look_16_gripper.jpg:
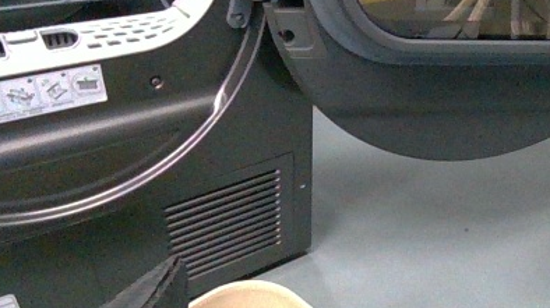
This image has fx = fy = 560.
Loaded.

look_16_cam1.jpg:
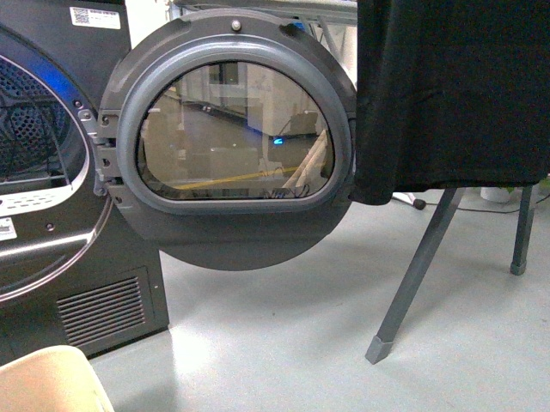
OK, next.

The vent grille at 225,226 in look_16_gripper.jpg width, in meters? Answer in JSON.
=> {"estimate_m": 0.153}
